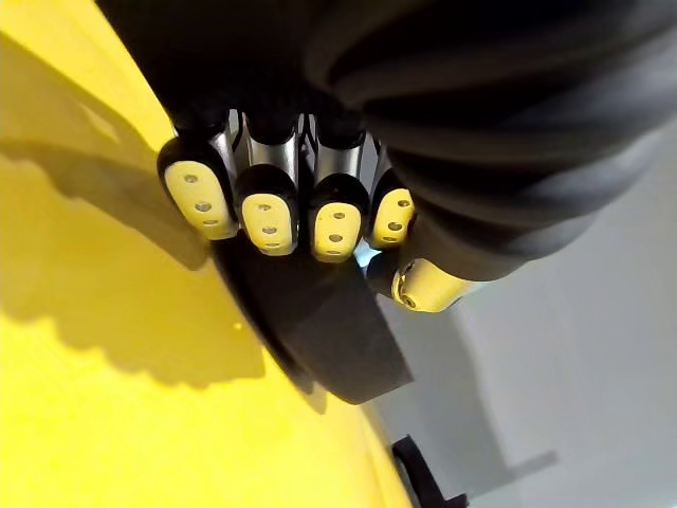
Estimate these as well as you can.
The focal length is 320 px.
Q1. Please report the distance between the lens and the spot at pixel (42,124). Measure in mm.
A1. About 79 millimeters

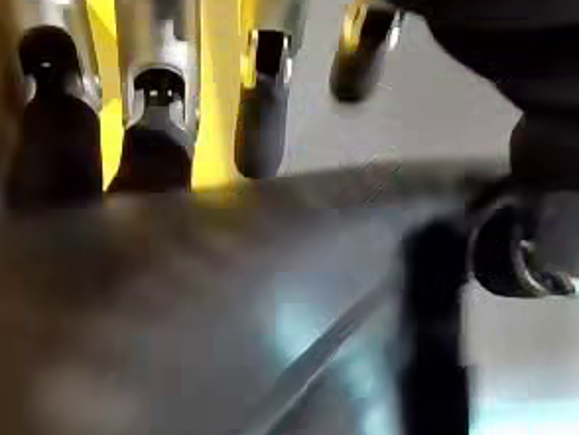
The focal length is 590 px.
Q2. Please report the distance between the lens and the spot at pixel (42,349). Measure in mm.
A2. About 70 millimeters

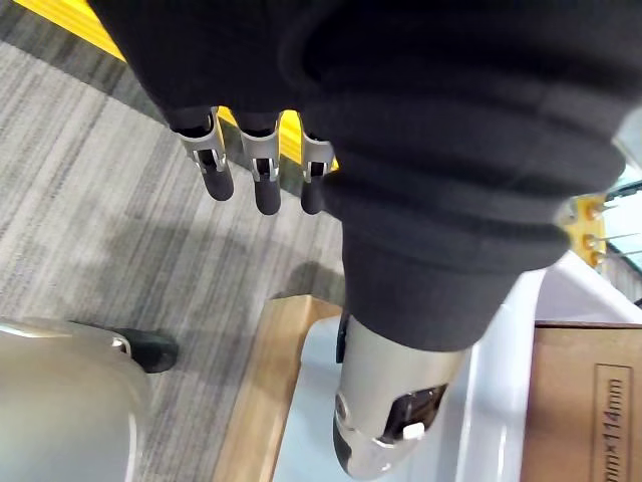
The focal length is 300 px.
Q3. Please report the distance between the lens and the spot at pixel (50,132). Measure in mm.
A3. About 484 millimeters

